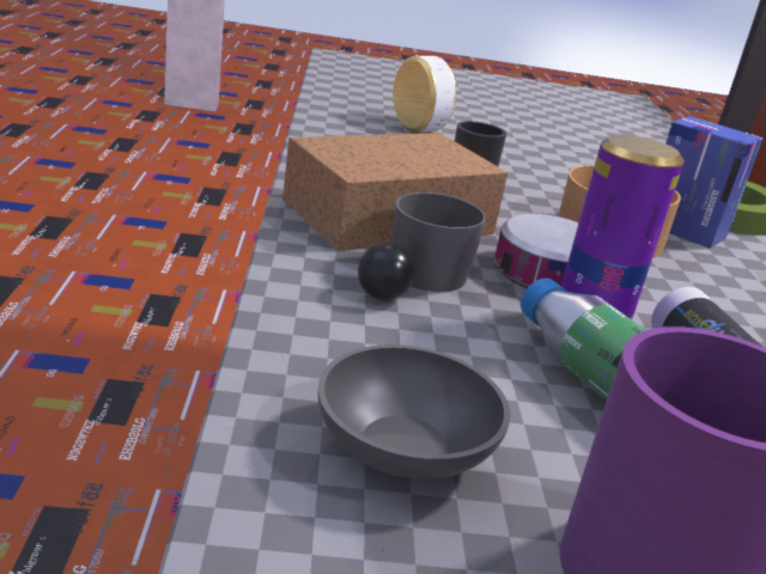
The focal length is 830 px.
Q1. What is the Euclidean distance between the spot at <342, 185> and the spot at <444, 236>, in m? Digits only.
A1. 0.09

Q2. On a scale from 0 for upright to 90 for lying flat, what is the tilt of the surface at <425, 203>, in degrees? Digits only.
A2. 1

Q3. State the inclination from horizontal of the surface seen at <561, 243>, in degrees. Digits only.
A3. 0

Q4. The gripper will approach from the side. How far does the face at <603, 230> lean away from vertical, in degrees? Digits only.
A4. 0

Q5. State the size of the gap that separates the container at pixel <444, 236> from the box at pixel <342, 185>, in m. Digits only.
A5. 0.02

